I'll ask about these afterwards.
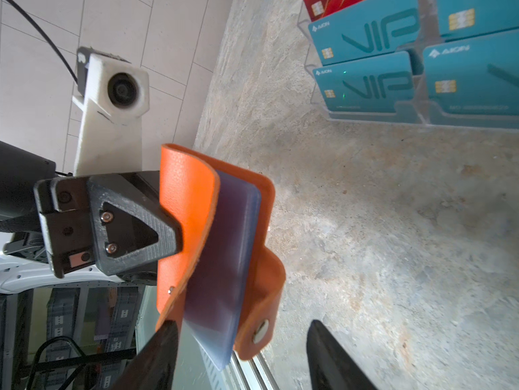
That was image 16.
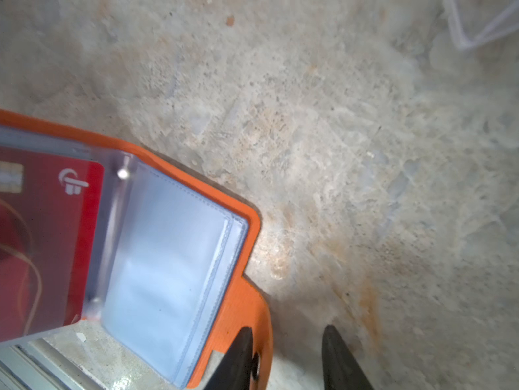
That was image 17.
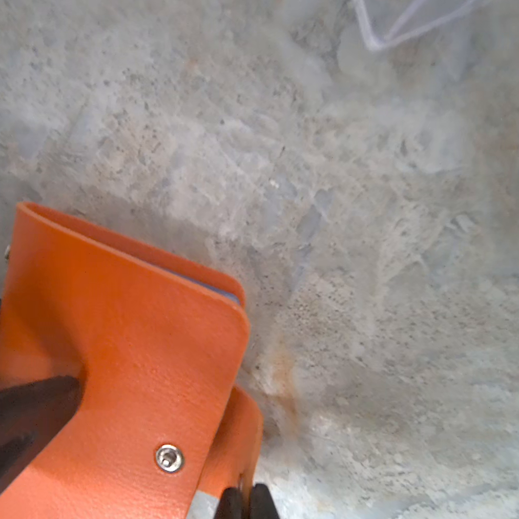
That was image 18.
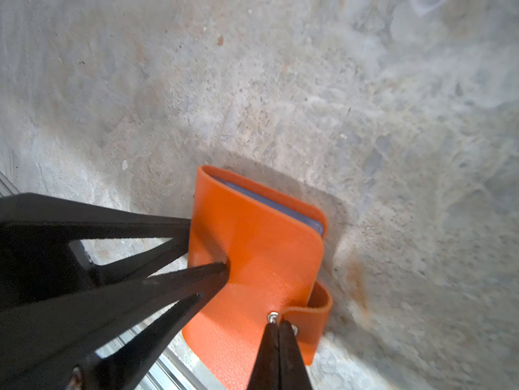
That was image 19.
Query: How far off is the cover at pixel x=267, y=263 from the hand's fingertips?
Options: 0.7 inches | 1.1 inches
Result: 1.1 inches
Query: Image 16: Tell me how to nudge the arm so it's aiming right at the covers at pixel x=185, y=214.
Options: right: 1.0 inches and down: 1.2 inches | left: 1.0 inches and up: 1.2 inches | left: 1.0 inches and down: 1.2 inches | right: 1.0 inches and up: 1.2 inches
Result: left: 1.0 inches and up: 1.2 inches
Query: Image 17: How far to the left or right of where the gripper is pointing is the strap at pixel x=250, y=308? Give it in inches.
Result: Left: 0.6 inches.
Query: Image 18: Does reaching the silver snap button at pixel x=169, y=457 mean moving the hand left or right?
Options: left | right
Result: left
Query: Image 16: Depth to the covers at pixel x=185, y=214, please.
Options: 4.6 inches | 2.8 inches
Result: 4.6 inches
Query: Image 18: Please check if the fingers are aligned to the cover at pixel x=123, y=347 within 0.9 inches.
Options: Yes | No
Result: No
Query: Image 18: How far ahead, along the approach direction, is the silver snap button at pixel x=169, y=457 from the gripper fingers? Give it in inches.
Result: 0.4 inches.
